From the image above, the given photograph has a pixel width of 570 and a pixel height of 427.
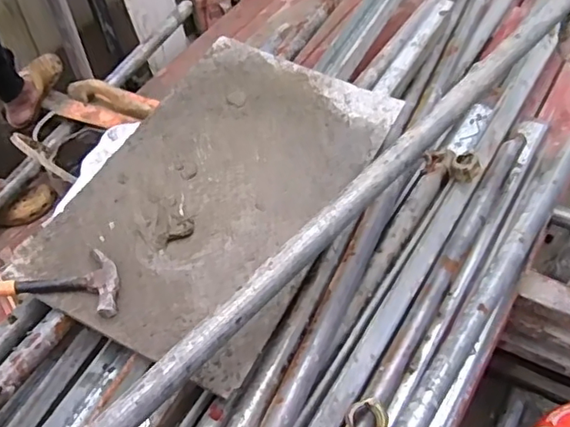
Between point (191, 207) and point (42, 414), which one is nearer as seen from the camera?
point (42, 414)

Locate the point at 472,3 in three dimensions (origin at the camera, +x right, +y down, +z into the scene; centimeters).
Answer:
(53.1, -58.5, 175.4)

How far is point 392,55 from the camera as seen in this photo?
149.1 centimetres

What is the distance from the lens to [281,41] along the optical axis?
1399 millimetres

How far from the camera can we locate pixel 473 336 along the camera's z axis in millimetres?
989

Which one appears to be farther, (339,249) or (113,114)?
(113,114)

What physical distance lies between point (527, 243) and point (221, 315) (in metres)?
0.67

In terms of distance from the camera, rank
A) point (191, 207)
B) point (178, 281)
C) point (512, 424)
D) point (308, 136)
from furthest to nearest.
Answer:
point (512, 424), point (308, 136), point (191, 207), point (178, 281)

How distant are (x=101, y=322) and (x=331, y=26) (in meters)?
1.37

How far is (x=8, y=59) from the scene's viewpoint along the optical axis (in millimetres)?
1560

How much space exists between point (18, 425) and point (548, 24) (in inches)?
47.83

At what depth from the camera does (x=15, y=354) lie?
0.85m

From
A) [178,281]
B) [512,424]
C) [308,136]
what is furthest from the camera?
[512,424]

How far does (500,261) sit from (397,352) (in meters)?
0.28

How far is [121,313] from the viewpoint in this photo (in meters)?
0.89

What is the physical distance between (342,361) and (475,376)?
0.26m

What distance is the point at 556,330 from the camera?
1249 millimetres

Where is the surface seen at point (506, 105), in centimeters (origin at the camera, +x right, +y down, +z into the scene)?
(52.7, -24.6, 143.4)

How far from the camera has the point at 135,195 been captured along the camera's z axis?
1046 millimetres

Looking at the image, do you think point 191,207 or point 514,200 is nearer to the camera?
point 191,207

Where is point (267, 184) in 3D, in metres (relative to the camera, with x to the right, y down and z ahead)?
(-0.036, -0.048, 1.076)

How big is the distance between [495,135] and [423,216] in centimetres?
32.3

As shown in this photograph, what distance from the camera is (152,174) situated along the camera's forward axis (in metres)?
1.08
